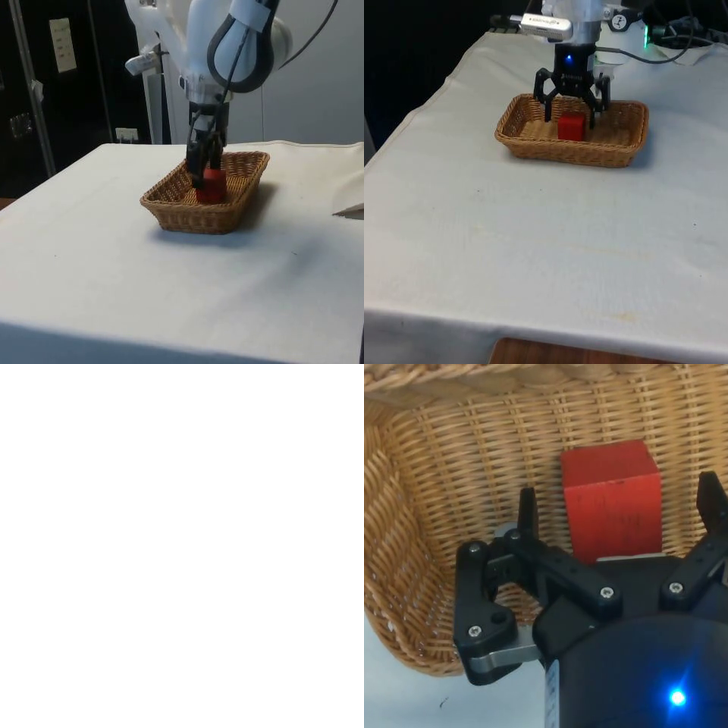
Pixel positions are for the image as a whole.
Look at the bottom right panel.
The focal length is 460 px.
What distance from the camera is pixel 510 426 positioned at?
26.9 cm

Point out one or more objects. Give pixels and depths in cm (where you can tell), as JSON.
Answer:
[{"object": "red cube", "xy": [612, 500]}, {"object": "woven wicker basket", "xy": [409, 516], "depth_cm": 29.3}]

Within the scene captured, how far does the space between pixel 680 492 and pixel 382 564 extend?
18.8cm

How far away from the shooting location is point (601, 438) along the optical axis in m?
0.28

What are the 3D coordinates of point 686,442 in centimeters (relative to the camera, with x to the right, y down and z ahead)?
(8.5, -6.2, 27.7)

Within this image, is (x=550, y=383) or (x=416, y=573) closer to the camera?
(x=550, y=383)

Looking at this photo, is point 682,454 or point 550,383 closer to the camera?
point 550,383

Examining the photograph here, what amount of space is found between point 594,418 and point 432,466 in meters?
0.10

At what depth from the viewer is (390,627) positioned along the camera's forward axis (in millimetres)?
287

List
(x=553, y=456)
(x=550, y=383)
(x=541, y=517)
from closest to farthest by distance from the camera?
(x=550, y=383), (x=553, y=456), (x=541, y=517)

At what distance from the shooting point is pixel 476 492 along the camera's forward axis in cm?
29.2

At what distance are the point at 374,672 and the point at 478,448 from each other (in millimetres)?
224

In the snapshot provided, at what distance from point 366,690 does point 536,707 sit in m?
0.15

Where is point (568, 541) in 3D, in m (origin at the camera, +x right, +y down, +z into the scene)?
(0.016, -0.003, 0.313)

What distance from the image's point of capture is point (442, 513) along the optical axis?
30.0 cm

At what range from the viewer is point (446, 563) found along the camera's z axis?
1.046 ft

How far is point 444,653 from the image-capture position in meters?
0.30

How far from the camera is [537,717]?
0.43m
